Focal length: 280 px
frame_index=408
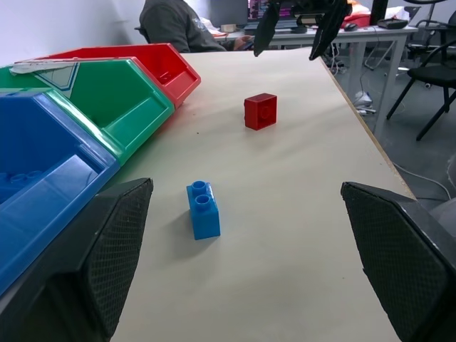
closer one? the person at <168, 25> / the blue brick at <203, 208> The blue brick
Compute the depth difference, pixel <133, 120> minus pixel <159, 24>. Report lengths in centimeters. About -78.7 centimeters
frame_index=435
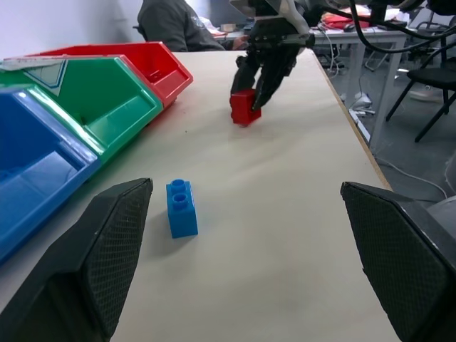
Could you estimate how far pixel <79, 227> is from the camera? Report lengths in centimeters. About 6.4 centimeters
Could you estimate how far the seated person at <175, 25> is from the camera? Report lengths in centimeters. About 104.6 centimeters
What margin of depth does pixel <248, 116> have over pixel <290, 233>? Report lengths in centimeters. About 13.1 centimeters
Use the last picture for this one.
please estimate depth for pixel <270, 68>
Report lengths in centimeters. About 29.6 centimeters
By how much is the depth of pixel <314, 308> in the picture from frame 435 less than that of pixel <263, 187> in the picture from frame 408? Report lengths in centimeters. 8.9 centimeters
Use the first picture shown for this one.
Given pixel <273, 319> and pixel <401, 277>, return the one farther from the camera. Pixel <273, 319>
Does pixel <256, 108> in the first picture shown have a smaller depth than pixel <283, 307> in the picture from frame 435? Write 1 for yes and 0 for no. 0
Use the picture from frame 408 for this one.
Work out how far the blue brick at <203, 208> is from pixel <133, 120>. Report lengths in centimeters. About 12.1 centimeters
